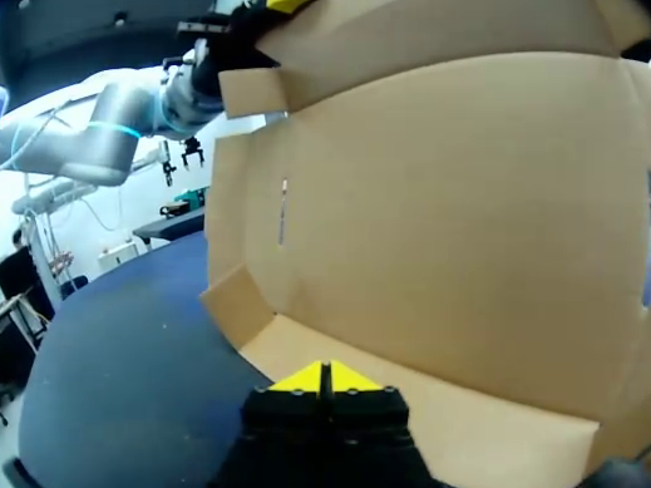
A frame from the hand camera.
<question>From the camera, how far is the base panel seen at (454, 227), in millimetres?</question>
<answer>roughly 88 millimetres</answer>
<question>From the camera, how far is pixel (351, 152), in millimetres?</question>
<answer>roughly 122 millimetres</answer>
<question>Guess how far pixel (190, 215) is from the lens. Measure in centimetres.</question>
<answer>roughly 133.5 centimetres</answer>
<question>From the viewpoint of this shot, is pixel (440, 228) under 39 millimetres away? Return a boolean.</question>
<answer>false</answer>
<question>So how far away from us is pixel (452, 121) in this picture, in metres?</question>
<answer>roughly 0.083 metres</answer>
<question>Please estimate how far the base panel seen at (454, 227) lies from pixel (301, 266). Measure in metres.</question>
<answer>roughly 0.096 metres</answer>
